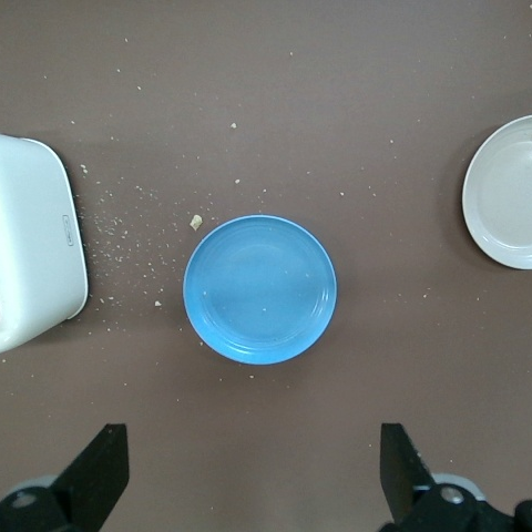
Horizontally in the photo, is the path from the blue plate @ (x=261, y=277) to the white toaster to the right or to the left?
=> left
With the white toaster as the fixed target, is the blue plate @ (x=261, y=277) moved down or up in the image?
=> up
